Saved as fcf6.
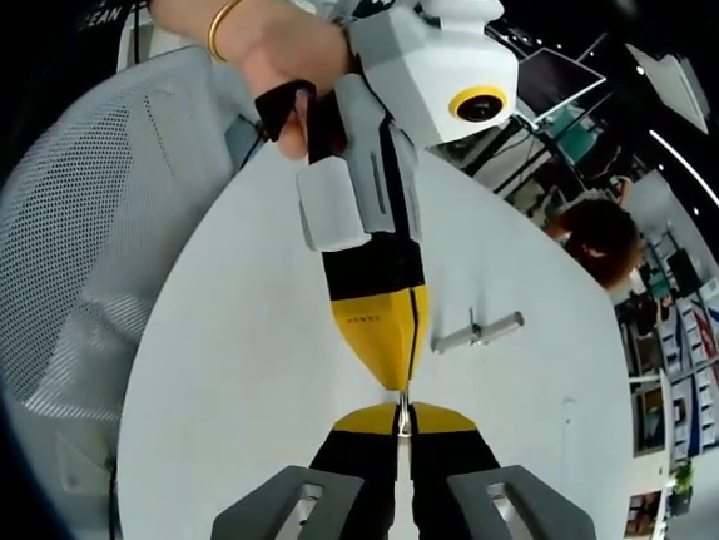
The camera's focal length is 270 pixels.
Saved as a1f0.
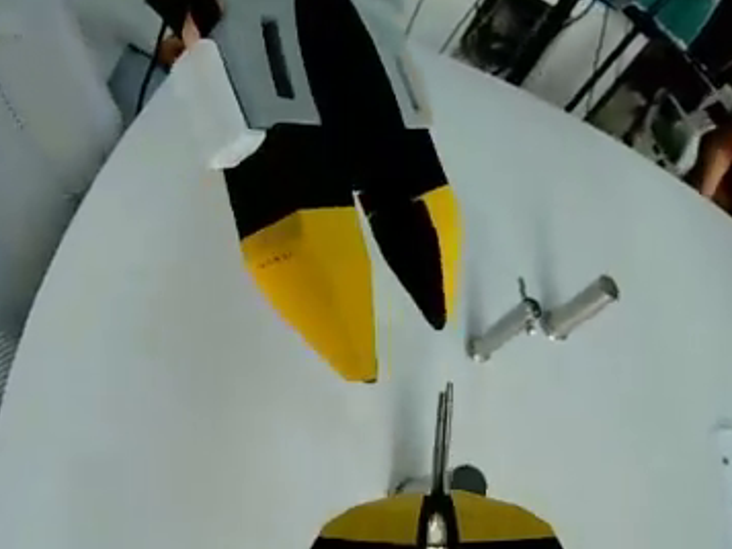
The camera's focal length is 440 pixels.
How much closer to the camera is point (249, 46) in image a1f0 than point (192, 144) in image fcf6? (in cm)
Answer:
12.8
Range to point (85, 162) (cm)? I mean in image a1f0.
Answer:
26.3
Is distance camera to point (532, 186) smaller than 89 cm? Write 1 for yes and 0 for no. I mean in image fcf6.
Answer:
0
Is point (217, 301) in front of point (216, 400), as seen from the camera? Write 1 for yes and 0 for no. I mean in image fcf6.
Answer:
0
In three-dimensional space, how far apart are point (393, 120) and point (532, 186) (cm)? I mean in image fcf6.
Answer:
261.1
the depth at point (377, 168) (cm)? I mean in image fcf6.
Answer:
8.4
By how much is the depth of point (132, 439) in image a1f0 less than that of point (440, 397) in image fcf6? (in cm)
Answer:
5.6
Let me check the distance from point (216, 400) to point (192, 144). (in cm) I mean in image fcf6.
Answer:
24.3
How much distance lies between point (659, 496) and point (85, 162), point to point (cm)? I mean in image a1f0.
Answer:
50.6
